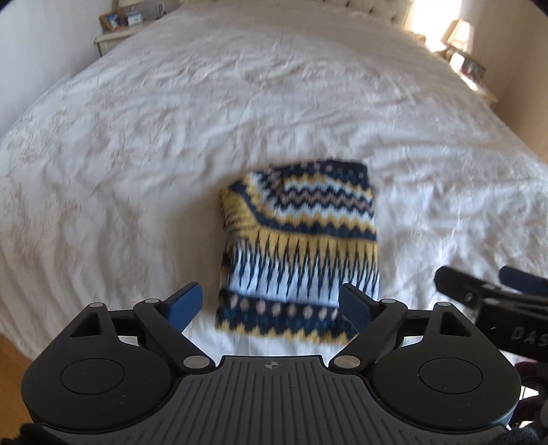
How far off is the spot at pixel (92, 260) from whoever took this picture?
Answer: About 299 mm.
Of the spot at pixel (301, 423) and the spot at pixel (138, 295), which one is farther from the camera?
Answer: The spot at pixel (138, 295).
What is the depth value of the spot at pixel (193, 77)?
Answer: About 601 mm.
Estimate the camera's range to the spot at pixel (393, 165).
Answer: About 469 mm.
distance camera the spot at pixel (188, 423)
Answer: About 40 mm.
